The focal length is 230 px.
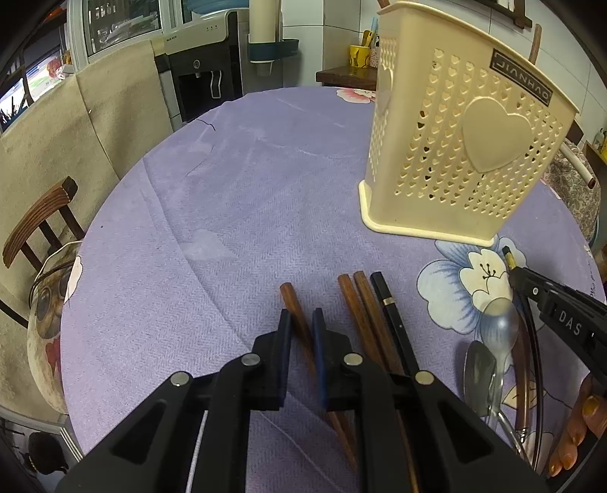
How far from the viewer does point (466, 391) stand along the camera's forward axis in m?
0.09

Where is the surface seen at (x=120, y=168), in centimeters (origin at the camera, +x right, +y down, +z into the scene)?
(-65.7, -31.7, 60.0)

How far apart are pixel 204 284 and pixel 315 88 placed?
1.470ft

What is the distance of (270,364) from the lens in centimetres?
7.6

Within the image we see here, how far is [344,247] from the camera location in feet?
0.53

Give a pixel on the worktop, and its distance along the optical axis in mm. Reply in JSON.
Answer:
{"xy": [265, 182], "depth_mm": 202}

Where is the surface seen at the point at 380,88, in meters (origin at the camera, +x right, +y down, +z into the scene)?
(0.051, -0.110, 0.117)

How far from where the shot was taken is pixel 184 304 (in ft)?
0.44

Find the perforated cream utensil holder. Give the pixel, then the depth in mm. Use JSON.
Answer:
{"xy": [455, 152], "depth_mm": 105}

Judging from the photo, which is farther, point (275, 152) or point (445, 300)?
point (275, 152)

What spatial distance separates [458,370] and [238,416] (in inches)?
5.15

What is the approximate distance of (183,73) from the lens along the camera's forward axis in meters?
0.54

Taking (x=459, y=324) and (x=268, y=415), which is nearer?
(x=268, y=415)

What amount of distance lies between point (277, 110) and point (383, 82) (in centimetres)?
25.0

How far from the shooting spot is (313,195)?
192 millimetres

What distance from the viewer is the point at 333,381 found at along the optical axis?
68 millimetres

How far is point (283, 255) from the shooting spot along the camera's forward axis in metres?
0.16

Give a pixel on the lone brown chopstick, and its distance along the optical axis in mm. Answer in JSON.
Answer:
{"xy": [293, 303], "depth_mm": 132}

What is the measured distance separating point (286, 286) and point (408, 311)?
0.08m

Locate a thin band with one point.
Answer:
(387,300)
